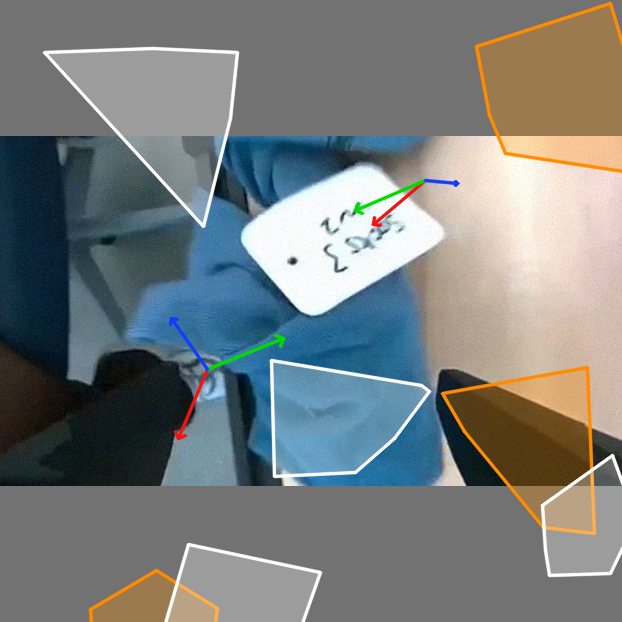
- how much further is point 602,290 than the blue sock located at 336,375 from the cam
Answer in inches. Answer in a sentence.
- Point 602,290 sits 1.1 in further back.
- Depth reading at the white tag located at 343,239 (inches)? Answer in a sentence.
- It's roughly 4.7 in from the lens.
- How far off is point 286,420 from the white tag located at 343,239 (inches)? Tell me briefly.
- About 2.1 in apart.
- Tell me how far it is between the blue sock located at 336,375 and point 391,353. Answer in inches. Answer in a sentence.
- It's about 0.6 in.
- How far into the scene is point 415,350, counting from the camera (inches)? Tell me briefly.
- Depth: 4.9 in.
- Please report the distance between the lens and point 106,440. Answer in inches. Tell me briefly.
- 2.6 in, roughly.
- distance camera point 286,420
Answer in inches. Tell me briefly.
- 5.1 in, roughly.
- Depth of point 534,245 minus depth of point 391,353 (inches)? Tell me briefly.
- About 1.2 in further away.
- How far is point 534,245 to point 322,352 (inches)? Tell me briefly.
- Best guess: 3.3 in.
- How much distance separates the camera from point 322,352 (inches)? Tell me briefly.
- 4.6 in.
